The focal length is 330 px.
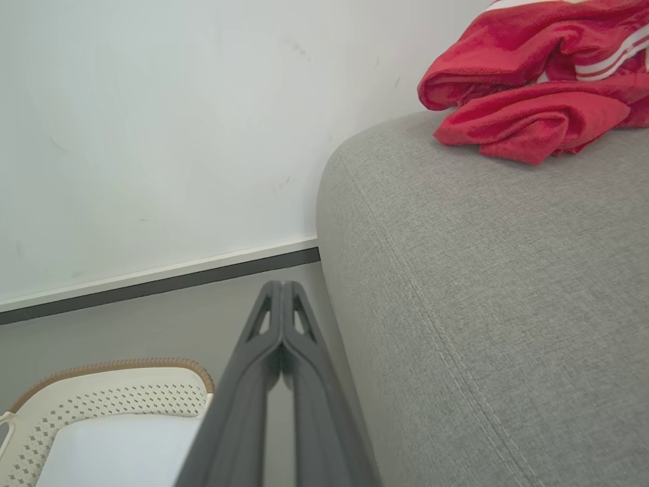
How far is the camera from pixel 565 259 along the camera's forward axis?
22.0 cm

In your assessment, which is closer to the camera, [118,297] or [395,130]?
[395,130]

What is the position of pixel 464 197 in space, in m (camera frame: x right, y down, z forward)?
(0.115, -0.038, 0.291)

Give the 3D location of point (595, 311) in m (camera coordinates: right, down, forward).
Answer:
(0.150, 0.038, 0.192)

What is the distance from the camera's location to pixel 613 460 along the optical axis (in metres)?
0.149

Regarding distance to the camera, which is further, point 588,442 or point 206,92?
point 206,92

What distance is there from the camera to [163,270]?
71.5cm

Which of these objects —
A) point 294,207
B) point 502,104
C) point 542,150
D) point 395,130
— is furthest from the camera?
point 294,207

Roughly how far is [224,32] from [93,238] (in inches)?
18.72

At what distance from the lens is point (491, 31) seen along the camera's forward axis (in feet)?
1.108

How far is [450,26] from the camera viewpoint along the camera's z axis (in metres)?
0.557

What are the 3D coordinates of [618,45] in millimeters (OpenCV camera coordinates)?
(223, -150, 271)

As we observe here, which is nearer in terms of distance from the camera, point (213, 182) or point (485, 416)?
point (485, 416)

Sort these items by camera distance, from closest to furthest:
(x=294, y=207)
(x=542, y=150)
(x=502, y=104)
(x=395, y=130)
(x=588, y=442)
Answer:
1. (x=588, y=442)
2. (x=542, y=150)
3. (x=502, y=104)
4. (x=395, y=130)
5. (x=294, y=207)

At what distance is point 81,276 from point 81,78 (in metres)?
0.432

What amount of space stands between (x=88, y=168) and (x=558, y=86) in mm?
676

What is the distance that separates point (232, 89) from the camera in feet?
1.781

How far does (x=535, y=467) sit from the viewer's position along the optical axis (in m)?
0.157

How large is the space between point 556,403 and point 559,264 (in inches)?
3.49

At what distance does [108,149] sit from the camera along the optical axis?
1.808 ft

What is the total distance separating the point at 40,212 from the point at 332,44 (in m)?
0.622

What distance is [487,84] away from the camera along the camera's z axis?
0.330 meters

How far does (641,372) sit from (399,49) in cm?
54.5
